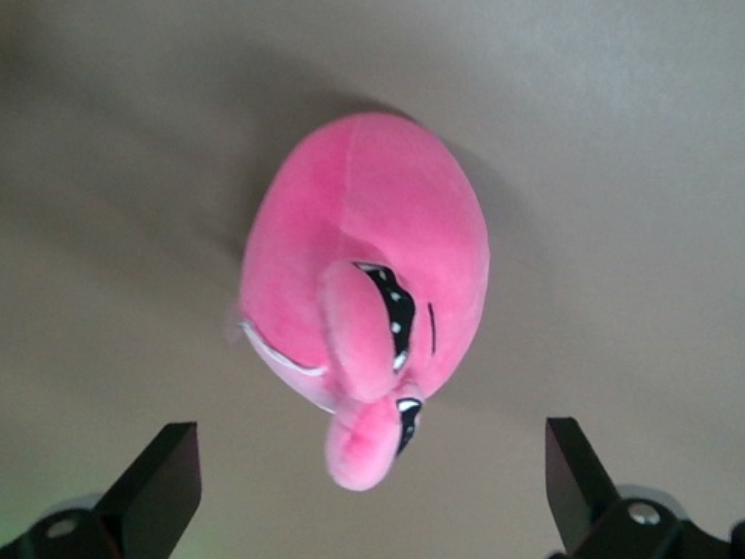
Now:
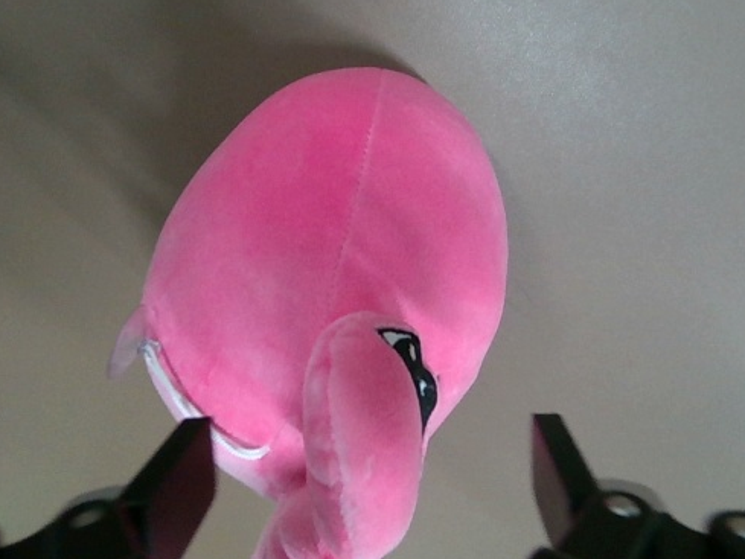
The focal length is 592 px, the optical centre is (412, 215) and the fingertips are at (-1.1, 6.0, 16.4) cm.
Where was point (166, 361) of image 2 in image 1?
[257, 329]
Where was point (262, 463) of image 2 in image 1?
[325, 380]
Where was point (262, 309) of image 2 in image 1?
[301, 279]
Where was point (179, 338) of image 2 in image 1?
[261, 313]
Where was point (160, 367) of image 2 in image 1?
[254, 334]
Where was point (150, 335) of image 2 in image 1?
[245, 317]
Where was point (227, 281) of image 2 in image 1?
[279, 268]
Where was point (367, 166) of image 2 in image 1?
[349, 176]
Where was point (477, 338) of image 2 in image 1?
[456, 274]
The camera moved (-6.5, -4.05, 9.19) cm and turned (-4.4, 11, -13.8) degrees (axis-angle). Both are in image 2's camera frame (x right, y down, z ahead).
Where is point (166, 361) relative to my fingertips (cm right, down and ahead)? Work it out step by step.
Match in image 1: (257, 329)
Lens distortion: small
With the camera's turn undone = (257, 329) rotated by (4.4, -11, 13.8) degrees = (111, 233)
Parallax in y = 233 − 361 = -128 px
Pixels from centre = 233 − 215 = 18 px
Depth = (focal length × move down − pixels from centre × move ahead) / parallax = (592 × (-4.05) − 18 × 9.19) / (-128) = (-2397.6 − 165.42) / (-128) = -2563.02 / (-128) = 20.0 cm
Right of the camera = (x − centre x) × depth / focal length = (166 − 412) × 20.0 / 592 = -8.3 cm
Down from the camera = (y − centre y) × depth / focal length = (361 − 215) × 20.0 / 592 = 4.9 cm
Offset = (right, down, depth) − fingertips = (-8.3, 4.9, 20.0) − (-1.1, 6.0, 16.4) = (-7.2, -1.1, 3.6) cm
Is that point where the fingertips would close? no
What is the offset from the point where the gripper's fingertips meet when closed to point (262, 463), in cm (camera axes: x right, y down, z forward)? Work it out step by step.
Match in image 1: (325, 380)
Lens distortion: small
With the camera's turn undone = (325, 380) rotated by (4.4, -11, 13.8) degrees = (174, 300)
Parallax in y = 300 − 463 = -163 px
Pixels from centre = 300 − 215 = 85 px
Depth = (focal length × move down − pixels from centre × move ahead) / parallax = (592 × (-4.05) − 85 × 9.19) / (-163) = (-2397.6 − 781.15) / (-163) = -3178.75 / (-163) = 19.5 cm
Right of the camera = (x − centre x) × depth / focal length = (262 − 412) × 19.5 / 592 = -4.9 cm
Down from the camera = (y − centre y) × depth / focal length = (463 − 215) × 19.5 / 592 = 8.2 cm
Offset = (right, down, depth) − fingertips = (-4.9, 8.2, 19.5) − (-1.1, 6.0, 16.4) = (-3.8, 2.2, 3.1) cm
Is that point where the fingertips would close? no
